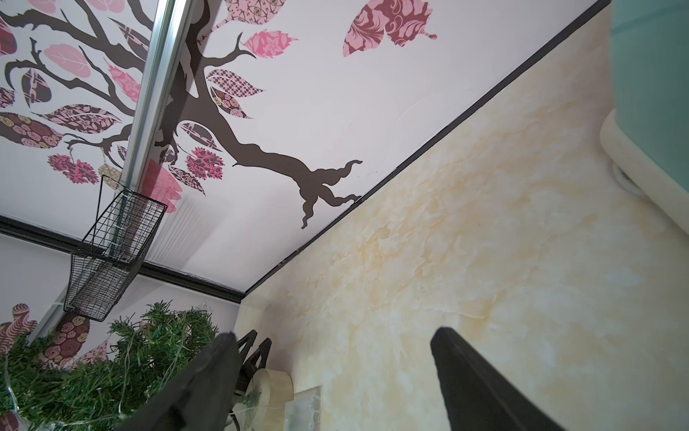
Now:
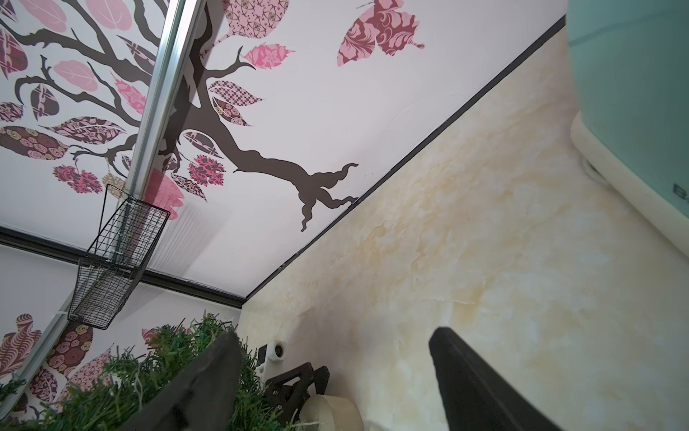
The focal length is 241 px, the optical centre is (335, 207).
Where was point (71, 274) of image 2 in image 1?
[66, 264]
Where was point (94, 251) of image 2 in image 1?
[90, 243]
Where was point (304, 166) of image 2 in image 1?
[306, 162]
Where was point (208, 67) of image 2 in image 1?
[206, 54]
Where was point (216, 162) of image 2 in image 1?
[215, 155]
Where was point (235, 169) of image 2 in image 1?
[234, 163]
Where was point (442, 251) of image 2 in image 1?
[449, 259]
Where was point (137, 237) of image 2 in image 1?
[133, 231]
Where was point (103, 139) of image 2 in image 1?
[98, 128]
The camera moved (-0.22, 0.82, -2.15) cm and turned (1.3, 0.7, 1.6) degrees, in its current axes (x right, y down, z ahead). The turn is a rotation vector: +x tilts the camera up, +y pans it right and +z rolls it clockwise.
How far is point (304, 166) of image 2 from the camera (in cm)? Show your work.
In image 1: (306, 162)
Lens distortion: small
Corrected for the turn = (306, 162) rotated by (-1.3, -0.7, -1.6) degrees = (302, 168)
Shift in x = 302 − 304 = -2 px, too small to triangulate
Depth ≈ 56.7 cm
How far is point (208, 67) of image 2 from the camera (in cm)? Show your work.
In image 1: (206, 54)
Lens distortion: small, but non-square pixels can throw off triangulation
Depth ≈ 42.6 cm
